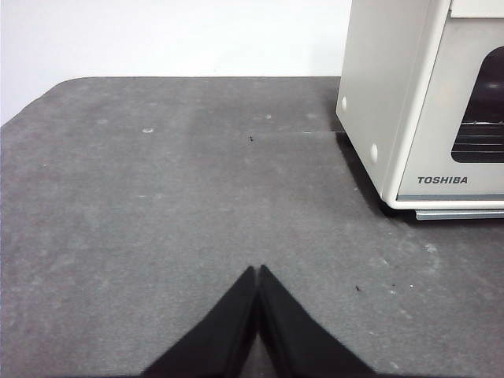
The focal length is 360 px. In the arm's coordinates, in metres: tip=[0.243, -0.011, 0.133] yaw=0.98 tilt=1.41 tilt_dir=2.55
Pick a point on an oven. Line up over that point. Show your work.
Oven: pixel (393, 95)
Where the gripper would land: below the picture
Gap right in the picture ≈ 0.105 m
Gap up in the picture ≈ 0.190 m
Picture right, in the arm's axes = (cos(yaw), sin(yaw)) = (cos(0.98), sin(0.98)) = (0.557, 0.830)
Picture up, in the arm's axes = (-sin(yaw), cos(yaw)) = (-0.830, 0.557)
Move = gap right × picture right + gap up × picture up = 0.105 × (0.557, 0.830) + 0.190 × (-0.830, 0.557) = (-0.099, 0.193) m
New position = tip + move = (0.243, -0.011) + (-0.099, 0.193) = (0.144, 0.182) m
Distance to move = √((-0.099)² + 0.193²) = 0.217 m
Lined up before the move (within 0.02 m)? 0.217 ≥ 0.02, so no
